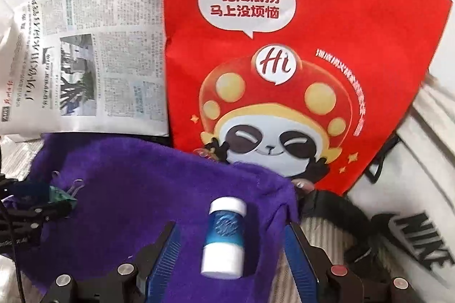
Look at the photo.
Question: Give me the depth of the eraser located at (224, 238).
Answer: 19.1 centimeters

Question: Give an estimate of the distance between the eraser located at (224, 238) and the red paper bag located at (299, 50).
Answer: 16.9 centimeters

Question: how wide the eraser located at (224, 238) is?
Answer: 3.6 centimeters

